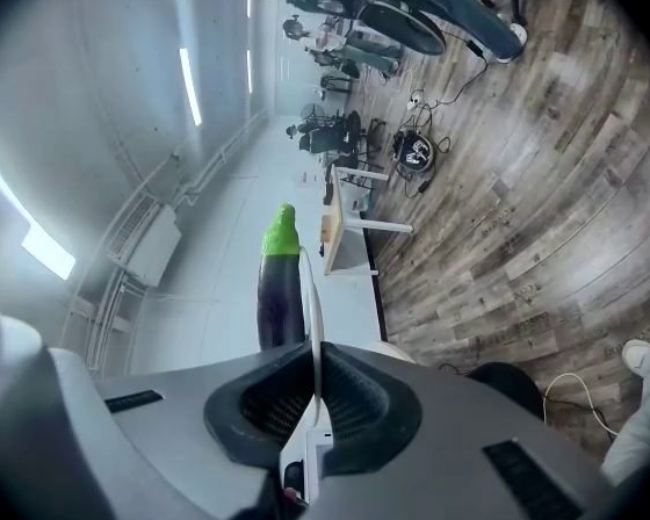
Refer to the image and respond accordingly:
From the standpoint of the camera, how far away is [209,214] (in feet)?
8.640

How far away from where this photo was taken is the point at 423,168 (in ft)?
4.359

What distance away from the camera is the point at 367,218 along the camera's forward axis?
282.5cm

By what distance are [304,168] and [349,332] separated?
10.684 ft

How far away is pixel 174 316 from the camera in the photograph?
5.530 ft

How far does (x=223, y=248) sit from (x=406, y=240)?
237.7 centimetres

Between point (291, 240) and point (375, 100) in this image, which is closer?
point (291, 240)

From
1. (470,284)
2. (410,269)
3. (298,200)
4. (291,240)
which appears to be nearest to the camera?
(291,240)

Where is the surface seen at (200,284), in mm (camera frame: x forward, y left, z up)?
(1961, 1605, -328)

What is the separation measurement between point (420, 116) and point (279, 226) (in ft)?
6.789

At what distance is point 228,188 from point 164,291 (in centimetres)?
224.9

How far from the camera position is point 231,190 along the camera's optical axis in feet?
9.954

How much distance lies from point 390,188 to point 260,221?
1.985 meters

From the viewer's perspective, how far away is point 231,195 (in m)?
2.962

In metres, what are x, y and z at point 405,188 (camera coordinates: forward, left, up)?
(1.723, -0.870, 0.763)

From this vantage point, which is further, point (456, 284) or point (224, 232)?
point (224, 232)

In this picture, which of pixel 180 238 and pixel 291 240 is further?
pixel 180 238

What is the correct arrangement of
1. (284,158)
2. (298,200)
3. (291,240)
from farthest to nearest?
(284,158)
(298,200)
(291,240)

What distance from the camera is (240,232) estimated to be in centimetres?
250.9

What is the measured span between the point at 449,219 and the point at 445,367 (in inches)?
42.59

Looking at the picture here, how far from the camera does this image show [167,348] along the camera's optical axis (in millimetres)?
1474

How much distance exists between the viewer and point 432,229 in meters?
1.333

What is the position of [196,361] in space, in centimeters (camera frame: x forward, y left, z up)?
(149.4, 138.6, -111.6)
